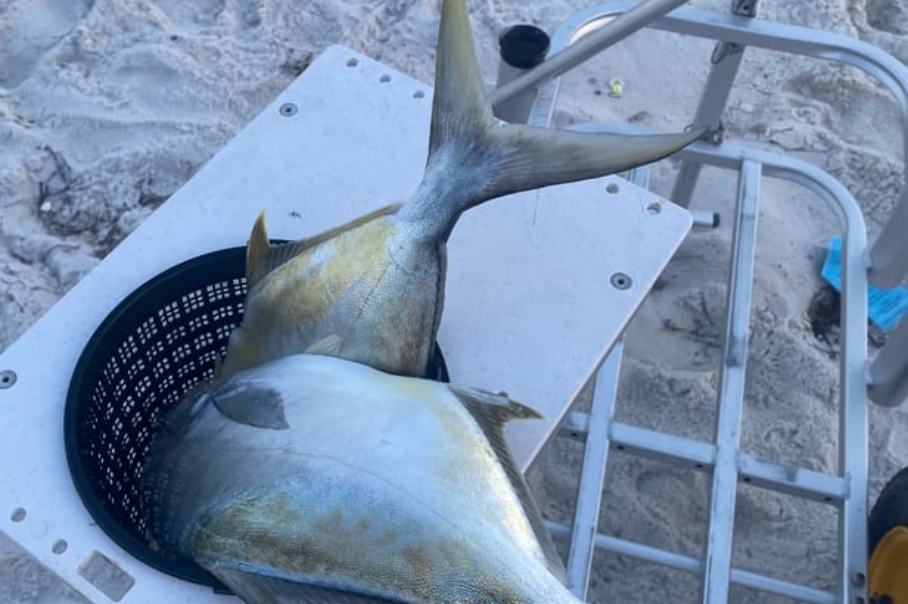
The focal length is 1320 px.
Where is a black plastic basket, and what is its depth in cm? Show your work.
Position in the image: (149, 385)
Opposite edges: (96, 520), (208, 252)
Span in pixels = √((208 - 96)² + (520 - 252)²) = 290 px
True span ≈ 21.9 cm
Distance from the camera = focal length × true span / span in pixels = 1320 × 21.9 / 290 = 99.7 cm
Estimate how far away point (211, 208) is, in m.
1.023
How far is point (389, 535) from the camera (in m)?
0.806
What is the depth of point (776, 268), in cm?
134.0
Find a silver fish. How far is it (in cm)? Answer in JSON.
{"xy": [422, 550], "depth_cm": 80.2}
